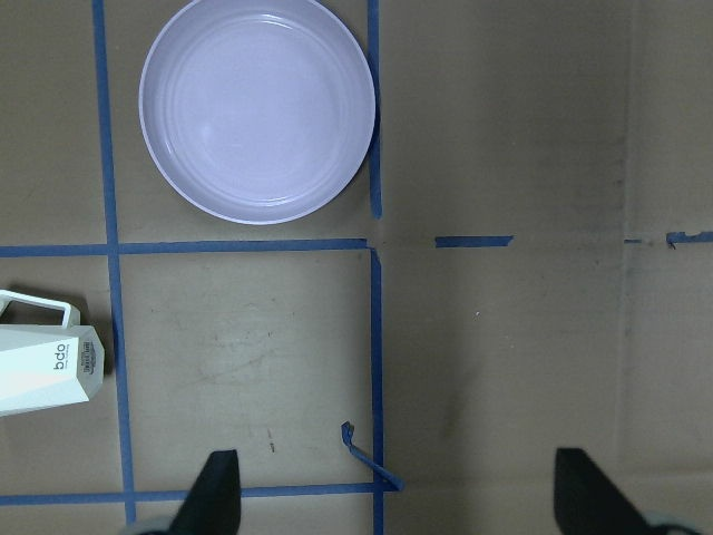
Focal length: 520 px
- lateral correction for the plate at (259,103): left
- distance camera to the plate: 459 millimeters
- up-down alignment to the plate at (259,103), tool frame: up by 173 millimeters
